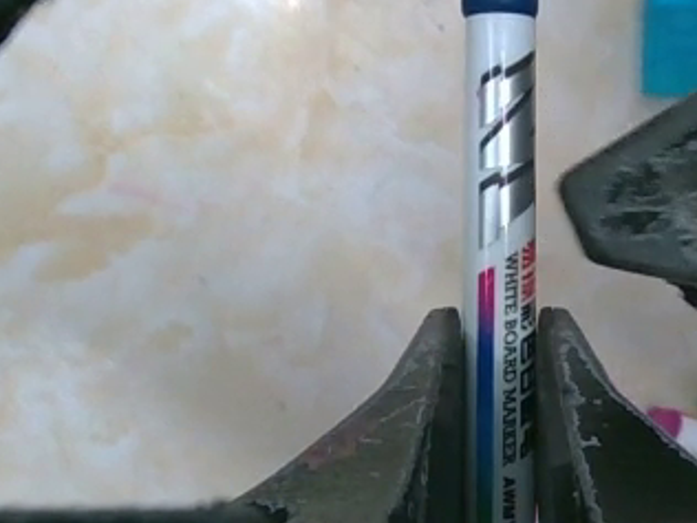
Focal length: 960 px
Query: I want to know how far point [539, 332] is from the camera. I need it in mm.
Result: 133 mm
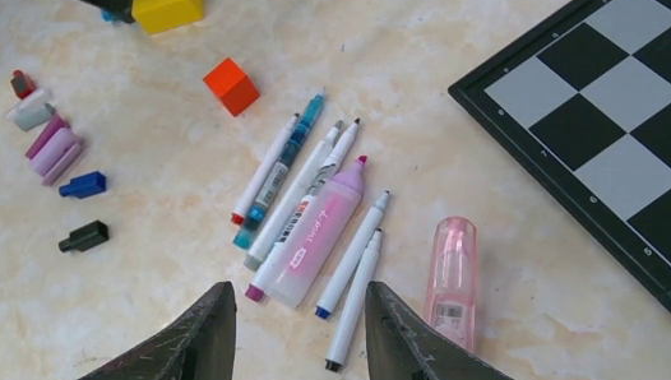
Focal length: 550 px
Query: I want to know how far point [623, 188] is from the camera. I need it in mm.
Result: 283 mm
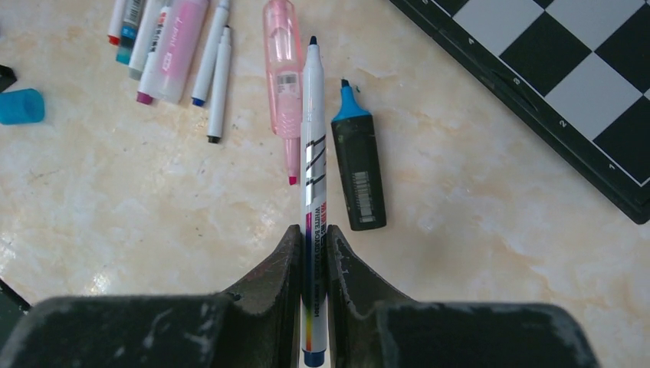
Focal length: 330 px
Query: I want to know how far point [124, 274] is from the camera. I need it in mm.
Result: 259 mm
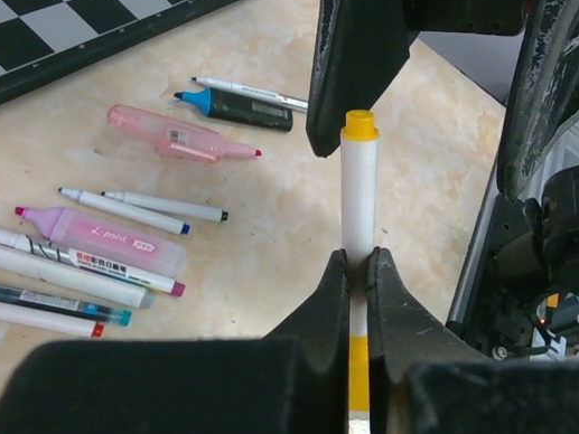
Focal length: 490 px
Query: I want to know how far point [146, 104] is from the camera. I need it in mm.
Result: 396 mm
